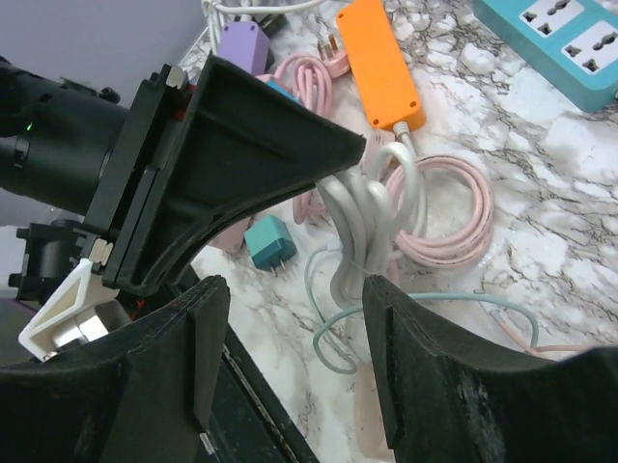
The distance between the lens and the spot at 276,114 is 6.7 in.
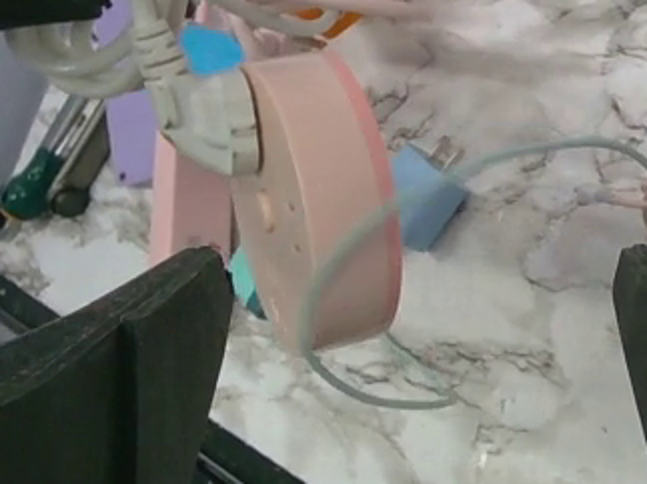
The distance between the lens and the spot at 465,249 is 16.2 in.
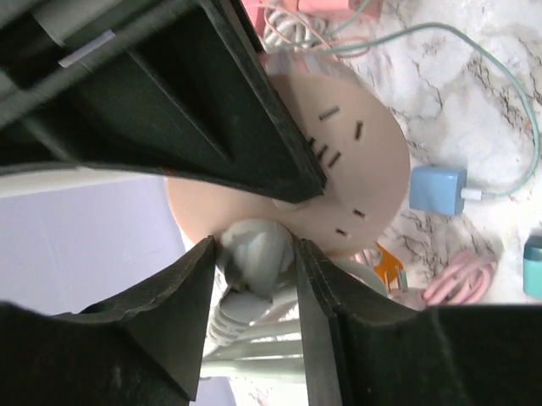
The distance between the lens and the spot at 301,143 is 4.5 in.
